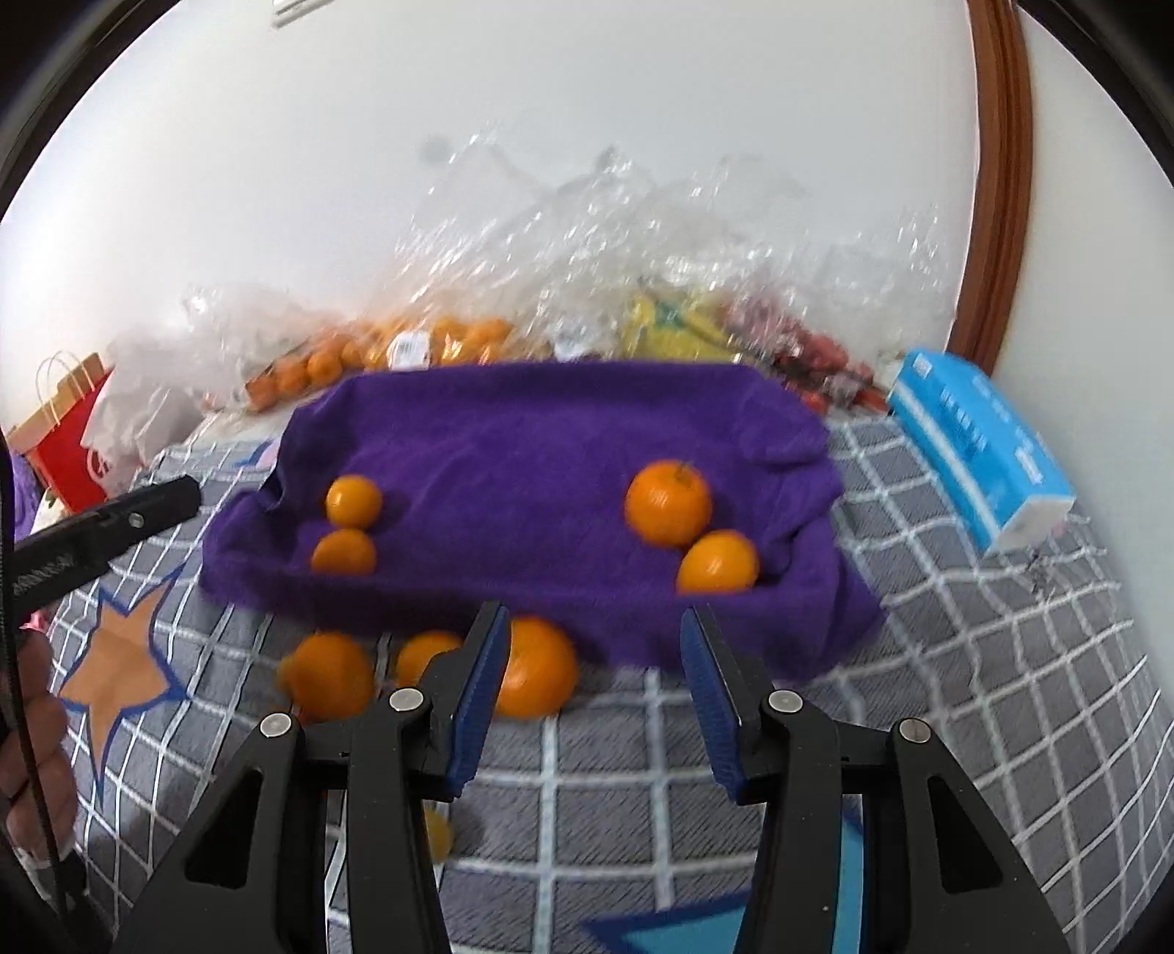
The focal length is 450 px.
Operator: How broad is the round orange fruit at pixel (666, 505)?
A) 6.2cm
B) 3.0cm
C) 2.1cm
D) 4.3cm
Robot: D
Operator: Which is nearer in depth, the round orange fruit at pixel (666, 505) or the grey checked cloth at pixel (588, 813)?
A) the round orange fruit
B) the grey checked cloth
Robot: B
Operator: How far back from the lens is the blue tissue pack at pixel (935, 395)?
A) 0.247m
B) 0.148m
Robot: A
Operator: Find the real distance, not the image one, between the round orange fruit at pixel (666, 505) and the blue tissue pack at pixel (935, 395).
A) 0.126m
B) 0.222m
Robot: B
